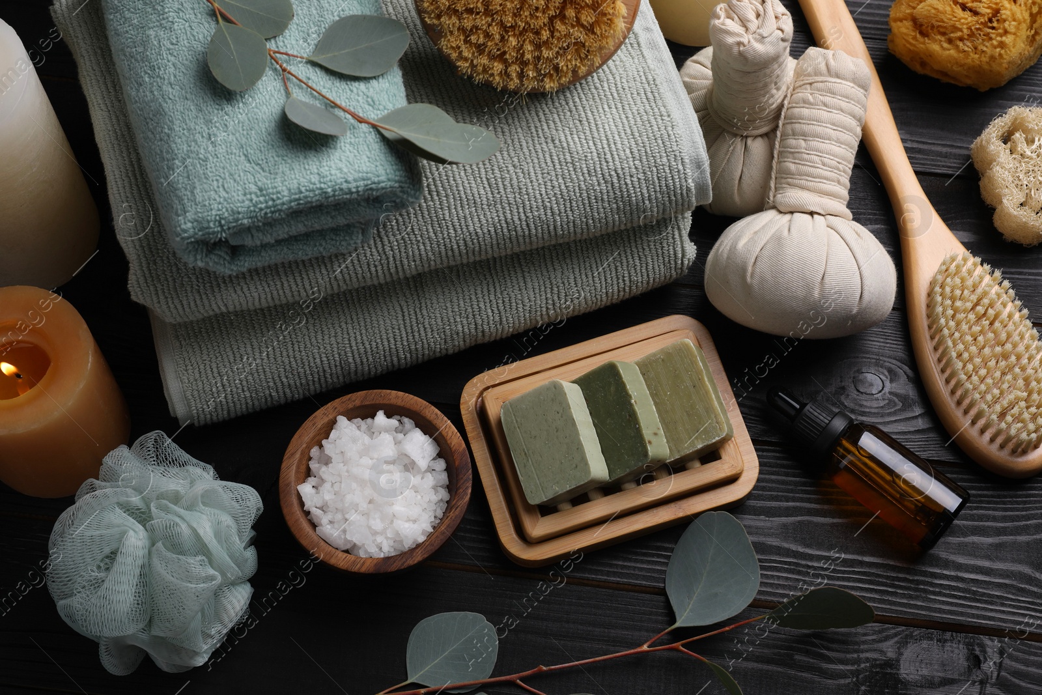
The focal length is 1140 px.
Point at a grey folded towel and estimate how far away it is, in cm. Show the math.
Position in the image: (402, 322)
Edge pixels: (165, 380), (690, 247)
Size in the image = √((690 - 165)² + (380 - 247)²) = 542 px
Physical size ≈ 27.4 cm
Depth = focal length · physical size / size in the image = 1140 · 27.4 / 542 = 57.6 cm
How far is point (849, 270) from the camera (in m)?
0.559
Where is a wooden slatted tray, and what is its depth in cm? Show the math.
Position in the image: (611, 503)
Edge pixels: (477, 468), (748, 437)
Size in the image = √((748 - 477)² + (468 - 437)²) = 273 px
Physical size ≈ 13.9 cm
Depth = focal length · physical size / size in the image = 1140 · 13.9 / 273 = 58.0 cm
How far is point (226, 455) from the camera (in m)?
0.589
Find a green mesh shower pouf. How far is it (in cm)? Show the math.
Position in the image: (155, 557)
Edge pixels: (126, 673), (178, 448)
Size in the image = √((178 - 126)² + (673 - 448)²) = 231 px
Physical size ≈ 10.3 cm
Depth = focal length · physical size / size in the image = 1140 · 10.3 / 231 = 50.8 cm
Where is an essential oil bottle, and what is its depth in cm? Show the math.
Position in the image: (875, 469)
Edge pixels: (769, 392), (951, 523)
Size in the image = √((951 - 769)² + (523 - 392)²) = 224 px
Physical size ≈ 11.5 cm
Depth = focal length · physical size / size in the image = 1140 · 11.5 / 224 = 58.5 cm
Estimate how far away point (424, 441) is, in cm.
55.1
